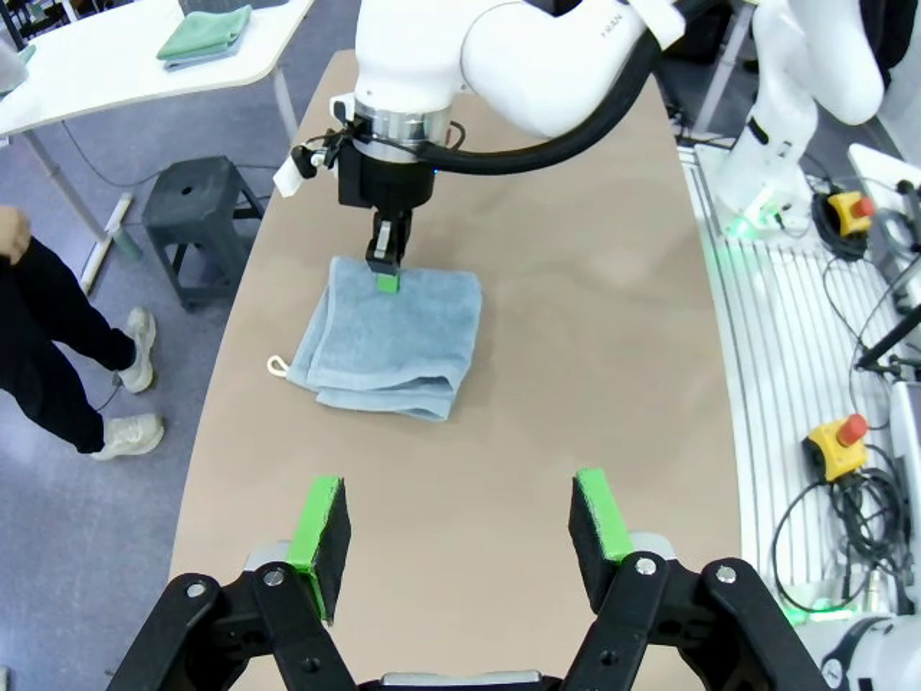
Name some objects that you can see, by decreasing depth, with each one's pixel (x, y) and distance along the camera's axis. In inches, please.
1. white shoe: [140, 327]; 58.5 in
2. white shoe: [141, 435]; 52.5 in
3. gray plastic stool: [197, 202]; 51.8 in
4. white table: [104, 61]; 37.0 in
5. white table: [881, 173]; 35.0 in
6. green towel: [200, 33]; 34.3 in
7. white table: [787, 356]; 28.9 in
8. blue towel: [409, 351]; 22.5 in

